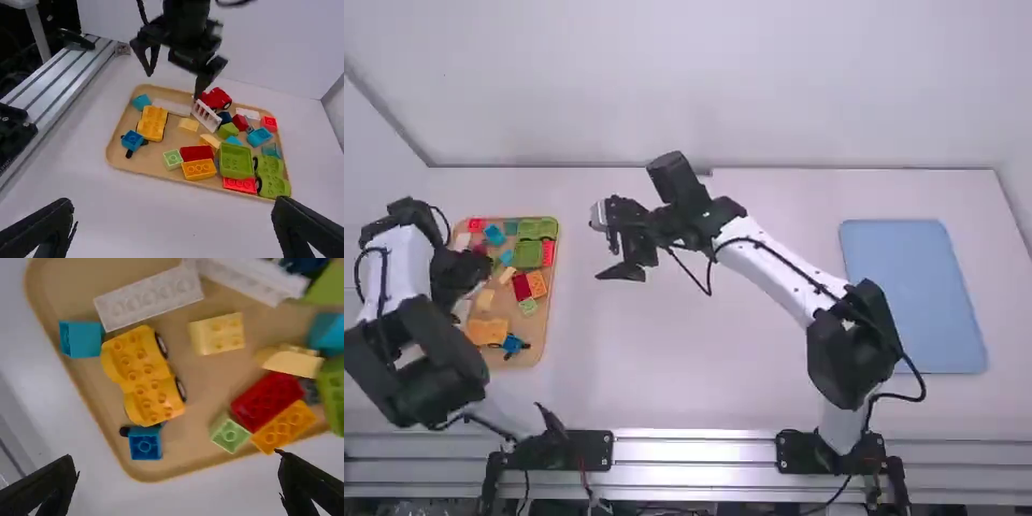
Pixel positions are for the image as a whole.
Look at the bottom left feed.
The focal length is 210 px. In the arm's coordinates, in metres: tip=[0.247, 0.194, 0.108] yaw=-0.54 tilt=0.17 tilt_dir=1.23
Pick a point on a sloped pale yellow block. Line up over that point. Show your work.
Sloped pale yellow block: pixel (290, 362)
Spot straight below the gripper: (181, 389)
Offset right in the image ≈ 0.095 m
Offset up in the image ≈ 0.030 m
Image right, in the arm's axes = (cos(yaw), sin(yaw)) = (cos(-0.54), sin(-0.54)) = (0.858, -0.514)
Image up, in the arm's axes = (-sin(yaw), cos(yaw)) = (0.514, 0.858)
Move = offset right × image right + offset up × image up = 0.095 × (0.858, -0.514) + 0.030 × (0.514, 0.858) = (0.097, -0.023) m
Goal = tip + move = (0.247, 0.194) + (0.097, -0.023) = (0.344, 0.171) m
Length of the move = √(0.097² + (-0.023)²) = 0.100 m
Lined up before moving (within 0.02 m)? 0.100 ≥ 0.02, so no
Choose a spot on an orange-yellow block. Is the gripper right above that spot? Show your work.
Orange-yellow block: pixel (284, 427)
Spot straight below the gripper: (181, 389)
Offset right in the image ≈ 0.104 m
Offset up in the image ≈ -0.038 m
Image right, in the arm's axes = (cos(yaw), sin(yaw)) = (cos(-0.54), sin(-0.54)) = (0.858, -0.514)
Image up, in the arm's axes = (-sin(yaw), cos(yaw)) = (0.514, 0.858)
Move = offset right × image right + offset up × image up = 0.104 × (0.858, -0.514) + (-0.038) × (0.514, 0.858) = (0.070, -0.086) m
Goal = tip + move = (0.247, 0.194) + (0.070, -0.086) = (0.317, 0.108) m
Length of the move = √(0.070² + (-0.086)²) = 0.111 m
Lined up (within 0.02 m)? 0.111 ≥ 0.02, so no
